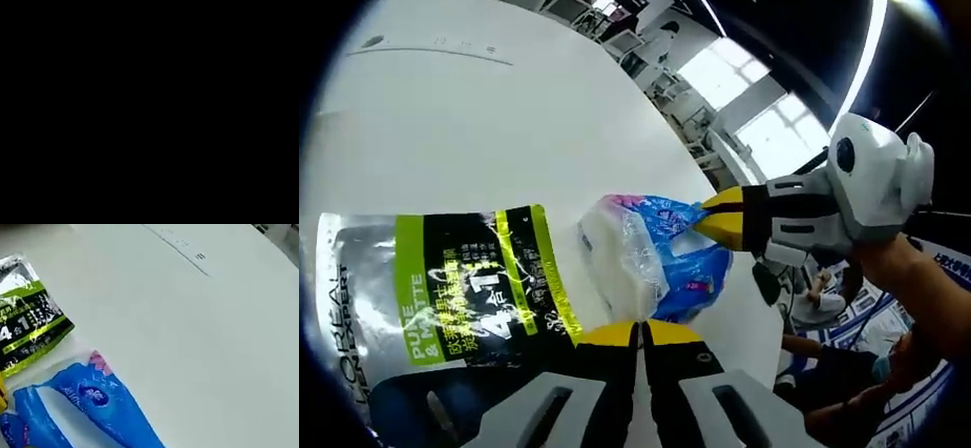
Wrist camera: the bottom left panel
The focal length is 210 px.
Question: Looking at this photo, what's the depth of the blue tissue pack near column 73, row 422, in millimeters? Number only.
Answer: 110

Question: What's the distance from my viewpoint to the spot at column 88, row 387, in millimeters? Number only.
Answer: 124

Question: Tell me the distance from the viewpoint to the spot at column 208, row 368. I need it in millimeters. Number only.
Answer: 228

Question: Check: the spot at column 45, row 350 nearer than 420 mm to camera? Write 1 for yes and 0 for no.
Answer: 1

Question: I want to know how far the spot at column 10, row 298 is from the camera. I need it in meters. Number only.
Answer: 0.187

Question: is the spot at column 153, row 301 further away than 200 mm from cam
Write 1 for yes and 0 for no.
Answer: 1

